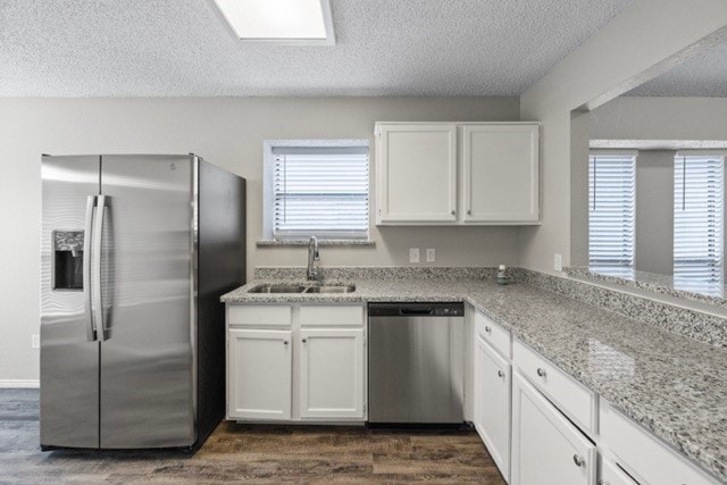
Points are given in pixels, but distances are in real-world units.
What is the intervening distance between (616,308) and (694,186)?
2.43 meters

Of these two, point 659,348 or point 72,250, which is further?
point 72,250

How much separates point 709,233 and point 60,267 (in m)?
5.04

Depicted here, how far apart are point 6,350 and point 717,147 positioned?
6.11 metres

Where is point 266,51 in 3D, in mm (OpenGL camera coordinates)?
(-592, 1163, -2346)

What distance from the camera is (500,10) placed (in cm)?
192

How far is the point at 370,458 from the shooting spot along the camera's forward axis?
219cm

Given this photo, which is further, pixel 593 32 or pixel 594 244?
pixel 594 244

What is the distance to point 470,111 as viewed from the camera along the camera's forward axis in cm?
311

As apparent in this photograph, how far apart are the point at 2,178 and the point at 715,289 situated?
4.69m

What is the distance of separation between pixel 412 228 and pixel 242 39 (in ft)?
5.83

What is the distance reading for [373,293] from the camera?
97.1 inches

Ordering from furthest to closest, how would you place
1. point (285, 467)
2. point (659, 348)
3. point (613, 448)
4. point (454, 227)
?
point (454, 227) > point (285, 467) > point (659, 348) > point (613, 448)

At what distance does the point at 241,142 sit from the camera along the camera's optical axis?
10.3ft

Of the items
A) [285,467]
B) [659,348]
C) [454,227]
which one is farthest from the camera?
[454,227]

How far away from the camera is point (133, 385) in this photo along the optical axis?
2.17m

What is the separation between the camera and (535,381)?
4.99 feet

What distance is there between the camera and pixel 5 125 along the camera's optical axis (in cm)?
312

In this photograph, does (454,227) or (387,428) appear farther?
(454,227)

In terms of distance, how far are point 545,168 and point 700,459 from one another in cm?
227

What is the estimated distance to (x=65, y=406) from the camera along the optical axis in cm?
221

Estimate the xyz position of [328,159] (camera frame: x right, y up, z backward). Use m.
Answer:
(-0.30, 0.71, -3.31)

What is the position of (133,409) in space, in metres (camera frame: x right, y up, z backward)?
(-1.30, -0.94, -2.18)
